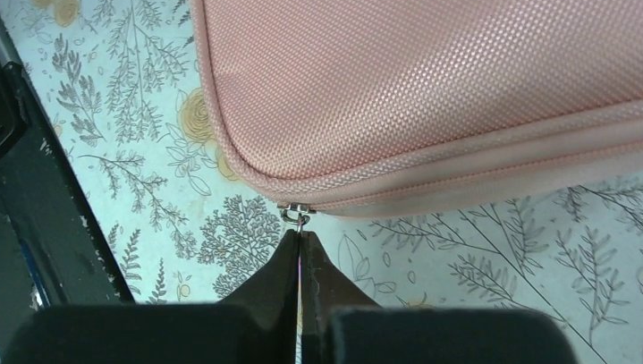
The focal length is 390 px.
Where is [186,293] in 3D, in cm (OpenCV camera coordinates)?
(-8.6, 7.1, 24.1)

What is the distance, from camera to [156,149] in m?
0.264

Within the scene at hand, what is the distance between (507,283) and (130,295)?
231 mm

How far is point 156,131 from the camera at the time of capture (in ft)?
0.874

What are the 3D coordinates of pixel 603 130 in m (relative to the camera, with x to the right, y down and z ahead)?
(0.072, -0.013, 0.102)

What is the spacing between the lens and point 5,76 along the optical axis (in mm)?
322

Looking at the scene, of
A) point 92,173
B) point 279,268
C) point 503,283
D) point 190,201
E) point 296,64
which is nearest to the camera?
point 279,268

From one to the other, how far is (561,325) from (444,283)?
0.053 meters

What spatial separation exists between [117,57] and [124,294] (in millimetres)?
176

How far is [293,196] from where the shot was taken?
123 mm

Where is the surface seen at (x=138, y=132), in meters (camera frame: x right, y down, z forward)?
(-0.132, -0.035, 0.271)

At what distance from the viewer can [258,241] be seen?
0.231 meters

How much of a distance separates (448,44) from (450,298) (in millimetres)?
134

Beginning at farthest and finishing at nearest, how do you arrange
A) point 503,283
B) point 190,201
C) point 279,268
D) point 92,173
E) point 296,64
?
point 92,173 > point 190,201 > point 503,283 > point 296,64 > point 279,268

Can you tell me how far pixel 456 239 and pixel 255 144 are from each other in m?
0.124

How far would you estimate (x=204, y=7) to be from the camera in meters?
0.137

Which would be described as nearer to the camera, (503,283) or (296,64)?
(296,64)

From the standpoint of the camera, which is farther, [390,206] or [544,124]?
[390,206]

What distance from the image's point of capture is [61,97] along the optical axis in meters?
0.300

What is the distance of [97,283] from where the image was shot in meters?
0.263

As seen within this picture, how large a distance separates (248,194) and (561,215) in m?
0.167

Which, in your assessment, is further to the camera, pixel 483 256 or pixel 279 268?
pixel 483 256

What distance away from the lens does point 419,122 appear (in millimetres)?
109
